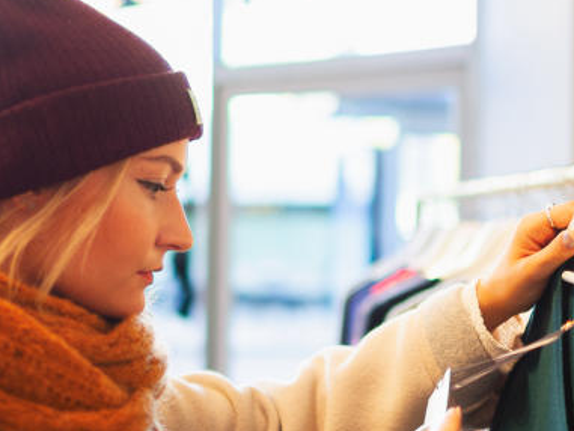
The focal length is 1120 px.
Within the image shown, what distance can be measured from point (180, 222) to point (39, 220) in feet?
0.46

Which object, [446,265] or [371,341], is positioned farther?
[446,265]

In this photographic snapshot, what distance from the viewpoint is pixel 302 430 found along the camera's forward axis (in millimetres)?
1315

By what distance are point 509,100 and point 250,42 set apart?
45.2 inches

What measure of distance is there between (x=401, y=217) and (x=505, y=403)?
3.97 m

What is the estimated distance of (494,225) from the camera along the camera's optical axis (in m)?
1.93

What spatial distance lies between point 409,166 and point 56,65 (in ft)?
12.7

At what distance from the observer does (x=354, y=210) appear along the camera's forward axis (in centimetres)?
673

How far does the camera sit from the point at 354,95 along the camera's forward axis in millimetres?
4184

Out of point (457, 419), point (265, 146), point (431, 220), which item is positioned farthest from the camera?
point (265, 146)

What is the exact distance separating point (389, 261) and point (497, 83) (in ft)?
3.94

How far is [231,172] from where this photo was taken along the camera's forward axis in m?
4.29

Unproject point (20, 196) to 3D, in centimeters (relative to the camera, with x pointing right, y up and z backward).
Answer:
(-25, 2, -105)

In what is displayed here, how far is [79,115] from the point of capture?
3.36 ft

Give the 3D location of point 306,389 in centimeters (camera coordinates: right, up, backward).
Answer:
(2, -21, -133)

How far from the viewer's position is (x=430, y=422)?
3.38 ft

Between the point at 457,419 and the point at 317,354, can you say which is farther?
the point at 317,354

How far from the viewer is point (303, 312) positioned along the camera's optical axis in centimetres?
1140

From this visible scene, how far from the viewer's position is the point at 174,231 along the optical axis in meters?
1.08

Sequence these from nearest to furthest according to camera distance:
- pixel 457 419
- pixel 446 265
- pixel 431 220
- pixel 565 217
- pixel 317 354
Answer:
pixel 457 419
pixel 565 217
pixel 317 354
pixel 446 265
pixel 431 220

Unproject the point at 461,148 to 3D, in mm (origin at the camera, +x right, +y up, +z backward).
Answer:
(596, 228, -4000)

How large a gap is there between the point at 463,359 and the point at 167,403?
1.08 ft
